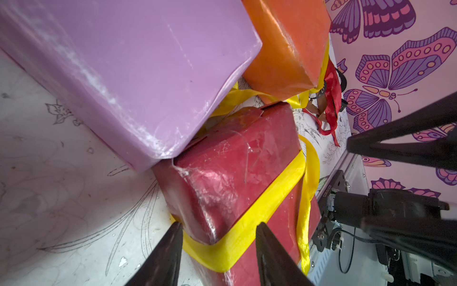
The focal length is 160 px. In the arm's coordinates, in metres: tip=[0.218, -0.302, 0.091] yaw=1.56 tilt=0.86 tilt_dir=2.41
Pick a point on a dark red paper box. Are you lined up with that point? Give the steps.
Dark red paper box: at (215, 180)
Going straight down, the gripper lands at: (216, 228)
Error right in the image ~ -0.001 m
Error up in the image ~ 0.027 m
Image right, in the arm's axes = (cos(yaw), sin(yaw)) = (cos(1.56), sin(1.56)) = (0.011, 1.000)
Image up, in the arm's axes = (-sin(yaw), cos(yaw)) = (-1.000, 0.011)
Move = error right * image right + error up * image up = -0.001 * (0.011, 1.000) + 0.027 * (-1.000, 0.011) = (-0.027, -0.001) m
New position = tip + move = (0.218, -0.302) + (-0.027, -0.001) = (0.191, -0.303) m
Length of the move = sqrt((-0.027)**2 + (-0.001)**2) = 0.027 m
Lined up (within 0.02 m)? 0.027 >= 0.02, so no
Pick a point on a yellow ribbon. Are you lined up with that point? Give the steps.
Yellow ribbon: at (218, 256)
Going straight down, the gripper lands at: (216, 228)
Error right in the image ~ 0.004 m
Error up in the image ~ -0.017 m
Image right, in the arm's axes = (cos(yaw), sin(yaw)) = (cos(1.56), sin(1.56)) = (0.011, 1.000)
Image up, in the arm's axes = (-sin(yaw), cos(yaw)) = (-1.000, 0.011)
Move = error right * image right + error up * image up = 0.004 * (0.011, 1.000) + (-0.017) * (-1.000, 0.011) = (0.017, 0.004) m
New position = tip + move = (0.218, -0.302) + (0.017, 0.004) = (0.235, -0.298) m
Length of the move = sqrt(0.017**2 + 0.004**2) = 0.017 m
Lined up (within 0.02 m)? 0.017 < 0.02, so yes
